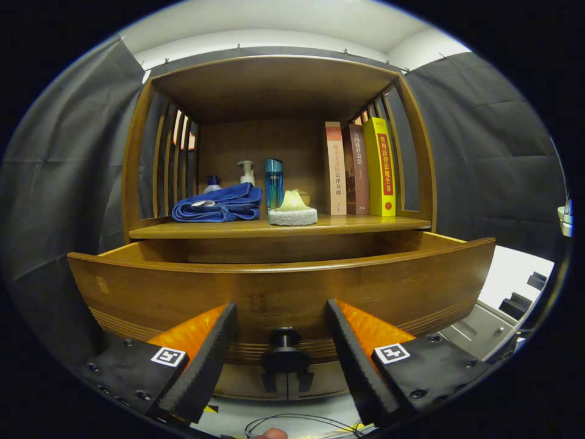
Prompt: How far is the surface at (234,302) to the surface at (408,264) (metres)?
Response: Approximately 0.153m.

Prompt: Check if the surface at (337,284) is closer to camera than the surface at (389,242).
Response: Yes

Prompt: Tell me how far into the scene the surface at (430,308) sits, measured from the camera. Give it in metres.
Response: The camera is 0.160m from the surface at (430,308).

